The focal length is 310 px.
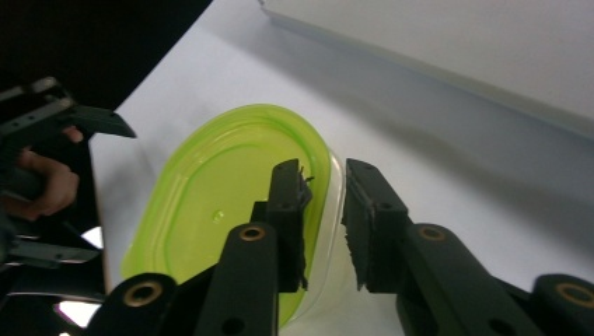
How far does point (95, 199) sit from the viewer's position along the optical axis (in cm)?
32.4

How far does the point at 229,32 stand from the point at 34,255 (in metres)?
0.25

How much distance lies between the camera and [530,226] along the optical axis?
0.12 metres

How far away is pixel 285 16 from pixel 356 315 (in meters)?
0.22

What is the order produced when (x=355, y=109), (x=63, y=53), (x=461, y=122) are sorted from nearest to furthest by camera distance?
(x=461, y=122) → (x=355, y=109) → (x=63, y=53)

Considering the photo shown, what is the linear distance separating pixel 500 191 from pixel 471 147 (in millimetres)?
24

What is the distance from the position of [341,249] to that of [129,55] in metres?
1.13

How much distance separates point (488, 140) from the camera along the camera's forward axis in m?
0.14

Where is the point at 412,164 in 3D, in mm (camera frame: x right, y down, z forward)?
(59, -2, 153)

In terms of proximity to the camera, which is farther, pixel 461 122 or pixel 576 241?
pixel 461 122

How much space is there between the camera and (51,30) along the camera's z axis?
0.89 m

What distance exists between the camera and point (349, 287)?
14.6 cm

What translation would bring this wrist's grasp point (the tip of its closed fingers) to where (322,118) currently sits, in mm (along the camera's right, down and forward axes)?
(8, -39, 87)

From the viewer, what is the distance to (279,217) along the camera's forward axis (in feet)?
0.25

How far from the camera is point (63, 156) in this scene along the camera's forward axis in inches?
11.48

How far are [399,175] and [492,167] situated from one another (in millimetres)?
40

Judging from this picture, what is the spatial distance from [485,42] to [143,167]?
0.29 m

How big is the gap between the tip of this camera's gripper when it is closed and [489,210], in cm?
7.5

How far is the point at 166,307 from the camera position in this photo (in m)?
0.05

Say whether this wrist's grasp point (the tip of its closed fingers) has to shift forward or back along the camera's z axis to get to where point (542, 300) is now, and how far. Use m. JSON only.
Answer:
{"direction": "back", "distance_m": 0.058}

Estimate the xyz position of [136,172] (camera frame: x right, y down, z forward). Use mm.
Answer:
(-158, 5, 300)

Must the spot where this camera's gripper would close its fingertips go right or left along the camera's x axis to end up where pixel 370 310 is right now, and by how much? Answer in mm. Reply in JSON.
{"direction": "right", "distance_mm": 25}

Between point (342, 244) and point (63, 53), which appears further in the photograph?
point (63, 53)

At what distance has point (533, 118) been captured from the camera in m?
0.13

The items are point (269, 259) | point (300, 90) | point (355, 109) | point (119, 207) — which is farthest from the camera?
point (119, 207)

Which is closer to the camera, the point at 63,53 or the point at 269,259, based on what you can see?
the point at 269,259

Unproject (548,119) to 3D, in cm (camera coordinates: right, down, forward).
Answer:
(10.2, -1.9, 12.2)
